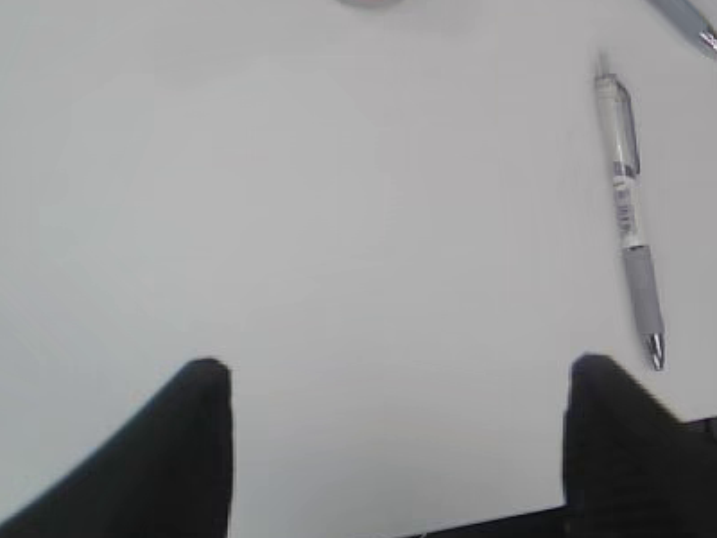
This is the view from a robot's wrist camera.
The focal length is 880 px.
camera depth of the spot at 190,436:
10 cm.
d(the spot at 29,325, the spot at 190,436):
31 cm.
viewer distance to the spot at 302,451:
39 cm.
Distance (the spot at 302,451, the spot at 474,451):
7 cm.
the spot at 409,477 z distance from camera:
39 cm.
